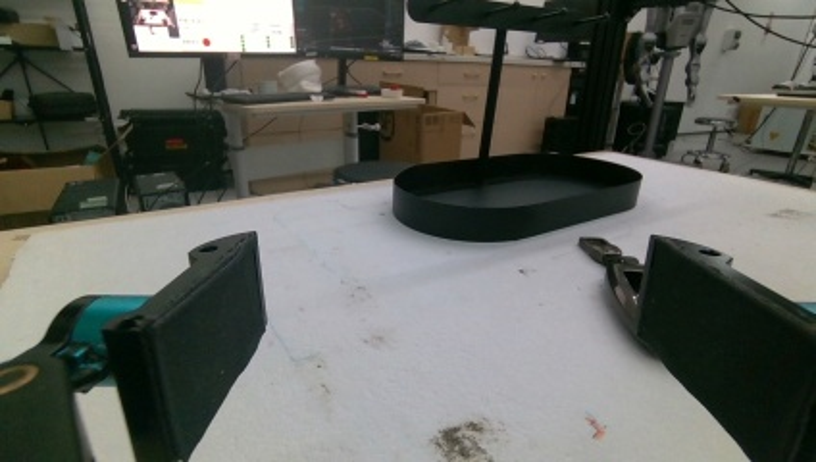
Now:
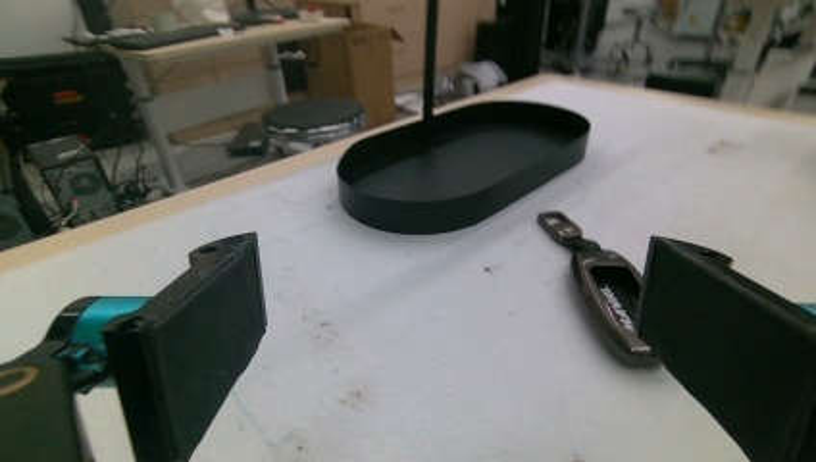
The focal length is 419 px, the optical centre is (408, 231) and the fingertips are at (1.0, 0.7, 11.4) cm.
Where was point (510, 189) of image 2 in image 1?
[556, 216]
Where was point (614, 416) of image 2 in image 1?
[633, 392]
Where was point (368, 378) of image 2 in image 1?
[392, 329]
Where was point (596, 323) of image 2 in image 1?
[627, 321]
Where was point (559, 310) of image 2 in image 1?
[589, 308]
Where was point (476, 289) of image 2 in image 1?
[508, 283]
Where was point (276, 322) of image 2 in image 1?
[318, 281]
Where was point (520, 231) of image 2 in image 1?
[560, 249]
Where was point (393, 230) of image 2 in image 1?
[437, 234]
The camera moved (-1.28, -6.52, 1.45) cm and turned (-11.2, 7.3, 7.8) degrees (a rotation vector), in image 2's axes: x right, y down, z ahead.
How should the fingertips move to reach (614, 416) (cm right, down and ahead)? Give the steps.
Same point in image 1: (633, 392)
Lens distortion: small
Without the rotation = (633, 392) rotated by (11.2, -7.3, -7.8) degrees = (572, 273)
Disparity in y = 273 - 416 = -143 px
Pixels from centre = 273 - 231 = 42 px
Depth = (focal length * move down - pixels from centre * move ahead) / disparity = (419 * (-6.52) - 42 * 1.45) / (-143) = (-2731.88 - 60.9) / (-143) = -2792.78 / (-143) = 19.5 cm
Right of the camera = (x - centre x) * depth / focal length = (614 - 408) * 19.5 / 419 = 9.6 cm
Down from the camera = (y - centre y) * depth / focal length = (416 - 231) * 19.5 / 419 = 8.6 cm
From the fingertips = (right, down, depth) - fingertips = (9.6, 8.6, 19.5) - (1.0, 0.7, 11.4) = (8.6, 7.9, 8.1) cm
Between the fingers? no
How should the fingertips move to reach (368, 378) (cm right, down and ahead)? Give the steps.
Same point in image 1: (392, 329)
Lens distortion: small
Without the rotation = (392, 329) rotated by (11.2, -7.3, -7.8) degrees = (347, 251)
Disparity in y = 251 - 378 = -127 px
Pixels from centre = 251 - 231 = 20 px
Depth = (focal length * move down - pixels from centre * move ahead) / disparity = (419 * (-6.52) - 20 * 1.45) / (-127) = (-2731.88 - 29) / (-127) = -2760.88 / (-127) = 21.7 cm
Right of the camera = (x - centre x) * depth / focal length = (368 - 408) * 21.7 / 419 = -2.1 cm
Down from the camera = (y - centre y) * depth / focal length = (378 - 231) * 21.7 / 419 = 7.6 cm
From the fingertips = (right, down, depth) - fingertips = (-2.1, 7.6, 21.7) - (1.0, 0.7, 11.4) = (-3.1, 6.9, 10.3) cm
Between the fingers? no
